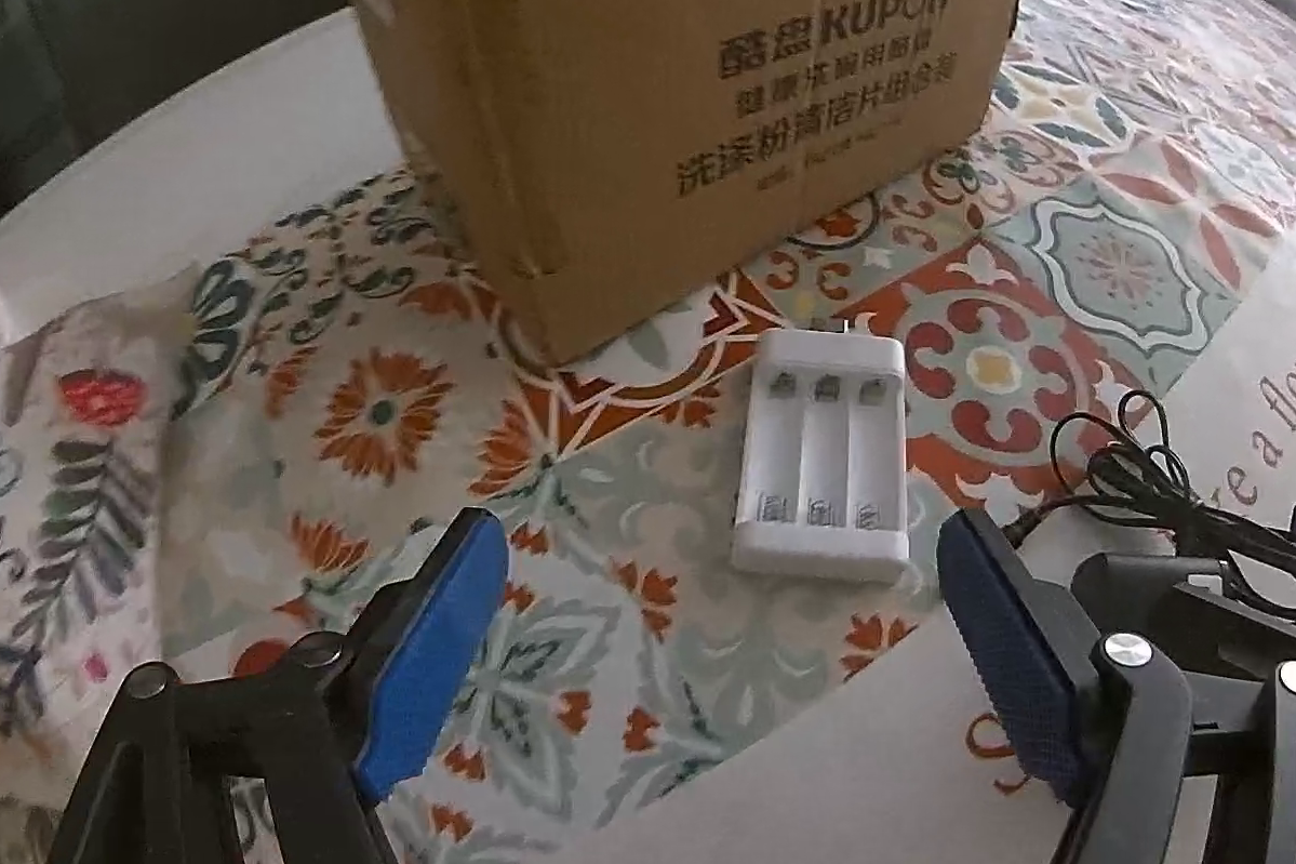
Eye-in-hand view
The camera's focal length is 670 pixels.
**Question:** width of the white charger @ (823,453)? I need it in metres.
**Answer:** 0.047 metres.

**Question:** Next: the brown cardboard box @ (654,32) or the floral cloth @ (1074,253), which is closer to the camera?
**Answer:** The brown cardboard box.

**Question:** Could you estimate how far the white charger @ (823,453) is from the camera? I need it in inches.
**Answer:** 7.4 inches.

